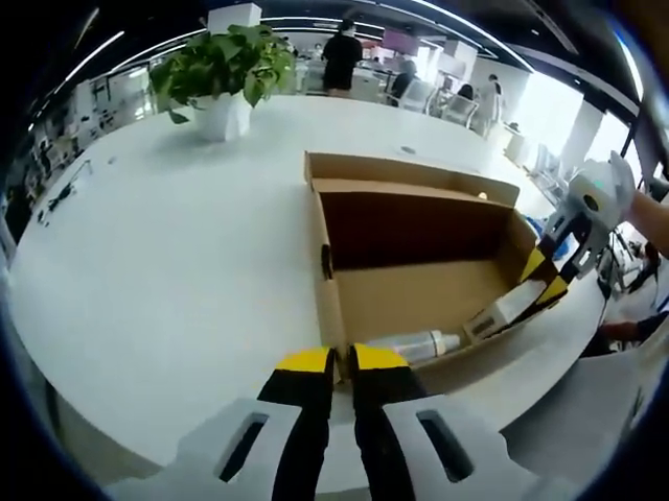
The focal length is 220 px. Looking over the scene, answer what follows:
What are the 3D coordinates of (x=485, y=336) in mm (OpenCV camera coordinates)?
(148, 91, 180)

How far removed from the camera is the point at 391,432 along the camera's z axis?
0.046 meters

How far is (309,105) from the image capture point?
708 millimetres

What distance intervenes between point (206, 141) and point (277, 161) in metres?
0.250

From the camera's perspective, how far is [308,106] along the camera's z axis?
69.3 centimetres

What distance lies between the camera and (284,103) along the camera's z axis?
2.332 feet

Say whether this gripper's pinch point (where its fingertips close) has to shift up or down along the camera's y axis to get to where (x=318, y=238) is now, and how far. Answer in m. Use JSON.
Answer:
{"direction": "up", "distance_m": 0.058}

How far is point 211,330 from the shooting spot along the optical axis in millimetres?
177

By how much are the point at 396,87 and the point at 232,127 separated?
99.97 inches

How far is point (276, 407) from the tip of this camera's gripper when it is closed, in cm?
6.9

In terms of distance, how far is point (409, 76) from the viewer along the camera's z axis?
6.191ft

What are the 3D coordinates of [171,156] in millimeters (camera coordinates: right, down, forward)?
(-415, -225, 381)

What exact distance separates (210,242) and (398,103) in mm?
2675

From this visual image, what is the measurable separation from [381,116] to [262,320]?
81.7cm

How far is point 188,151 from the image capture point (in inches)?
15.60

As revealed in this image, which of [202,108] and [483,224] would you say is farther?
[202,108]

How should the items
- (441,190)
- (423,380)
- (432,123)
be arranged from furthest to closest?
(432,123)
(441,190)
(423,380)

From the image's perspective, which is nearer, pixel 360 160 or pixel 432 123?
pixel 360 160

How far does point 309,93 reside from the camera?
8.054ft

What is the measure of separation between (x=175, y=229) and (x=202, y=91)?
305 mm

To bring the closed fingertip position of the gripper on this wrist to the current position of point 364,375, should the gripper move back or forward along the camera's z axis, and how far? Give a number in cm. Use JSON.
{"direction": "back", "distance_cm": 4.3}

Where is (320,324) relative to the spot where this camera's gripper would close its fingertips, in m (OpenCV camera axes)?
(-0.018, 0.020, 0.073)

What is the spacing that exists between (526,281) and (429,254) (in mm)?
139

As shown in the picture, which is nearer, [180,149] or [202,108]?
[202,108]

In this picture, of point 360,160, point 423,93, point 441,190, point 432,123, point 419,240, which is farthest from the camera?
point 423,93

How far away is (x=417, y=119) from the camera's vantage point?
82.3cm

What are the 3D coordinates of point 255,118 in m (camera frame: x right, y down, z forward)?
(-0.271, -0.406, 0.563)
